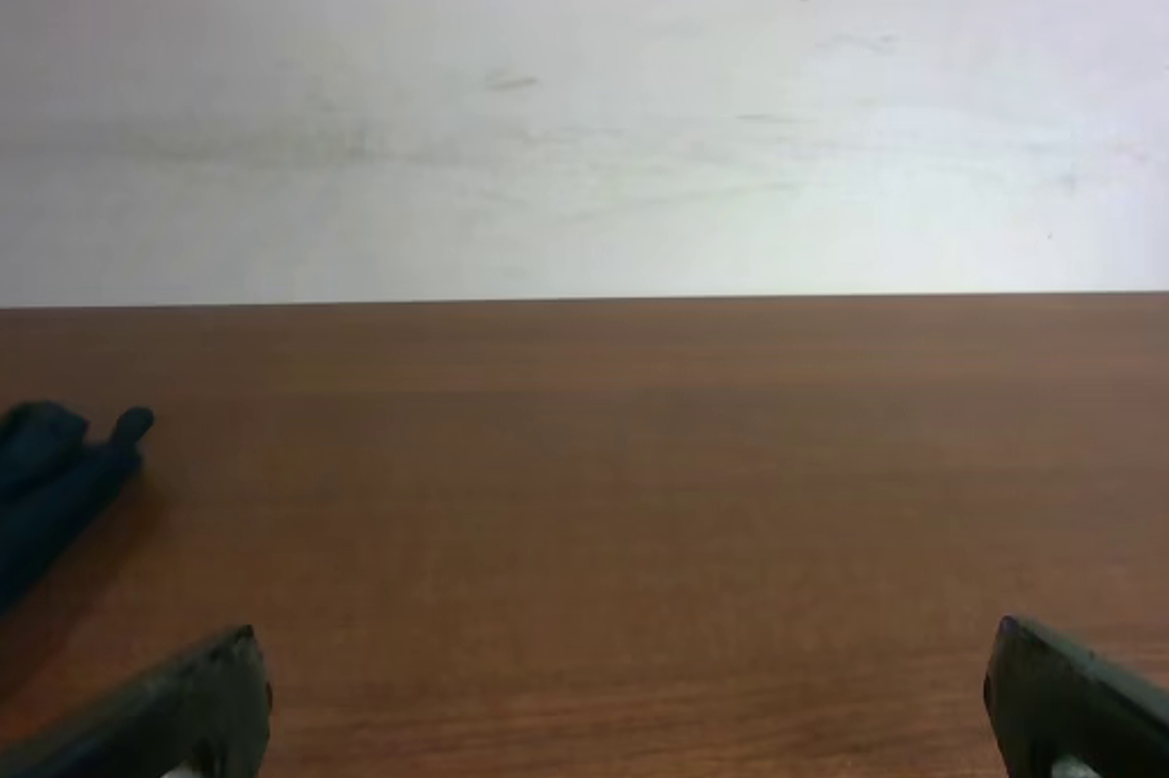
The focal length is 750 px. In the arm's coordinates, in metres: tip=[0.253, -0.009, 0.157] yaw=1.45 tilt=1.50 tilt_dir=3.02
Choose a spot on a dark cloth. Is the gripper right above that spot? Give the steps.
Dark cloth: pixel (8, 486)
Going straight down, the gripper lands: below the picture
Offset right in the picture ≈ -0.285 m
Offset up in the picture ≈ 0.205 m
Picture right, in the arm's axes = (cos(yaw), sin(yaw)) = (cos(1.45), sin(1.45)) = (0.121, 0.993)
Picture up, in the arm's axes = (-sin(yaw), cos(yaw)) = (-0.993, 0.121)
Move = offset right · picture right + offset up · picture up = -0.285 · (0.121, 0.993) + 0.205 · (-0.993, 0.121) = (-0.238, -0.258) m
Target = tip + move = (0.253, -0.009) + (-0.238, -0.258) = (0.015, -0.267) m
Length of the move = √((-0.238)² + (-0.258)²) = 0.351 m
Lined up (within 0.02 m)? 0.351 ≥ 0.02, so no
